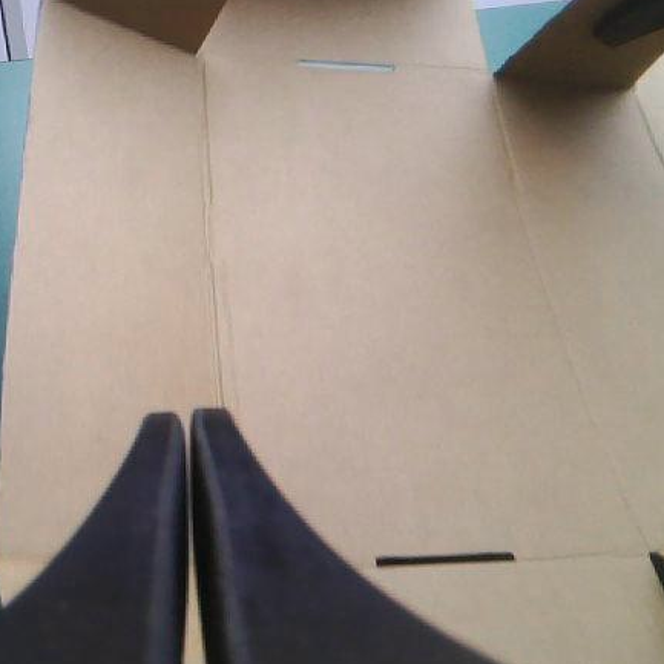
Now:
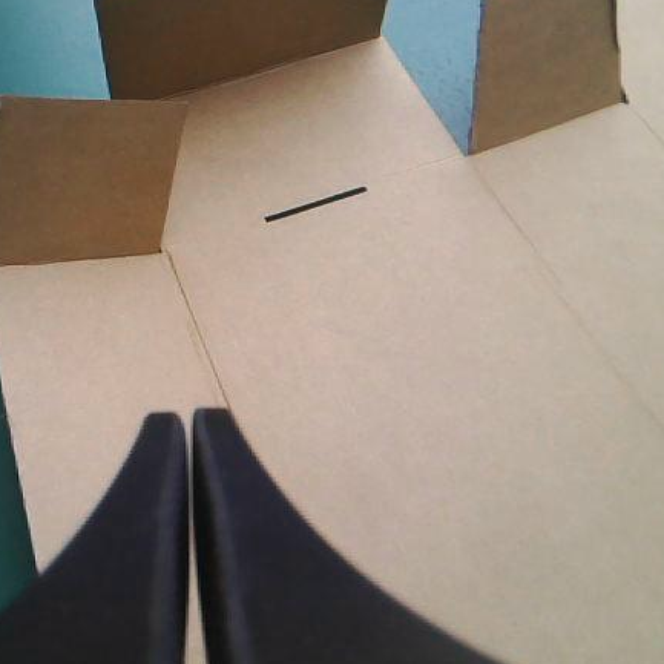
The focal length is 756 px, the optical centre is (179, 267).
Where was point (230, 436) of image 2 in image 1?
on the gripper
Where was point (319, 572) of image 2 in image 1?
on the gripper
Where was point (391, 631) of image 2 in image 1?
on the gripper
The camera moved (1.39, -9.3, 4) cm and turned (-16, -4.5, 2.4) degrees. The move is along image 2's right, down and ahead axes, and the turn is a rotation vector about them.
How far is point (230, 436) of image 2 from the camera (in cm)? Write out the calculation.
Same point in image 1: it moves with the camera, so can't triangulate
Depth ≈ 10.5 cm
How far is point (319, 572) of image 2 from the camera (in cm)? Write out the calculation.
Same point in image 1: it moves with the camera, so can't triangulate
Depth ≈ 7.3 cm
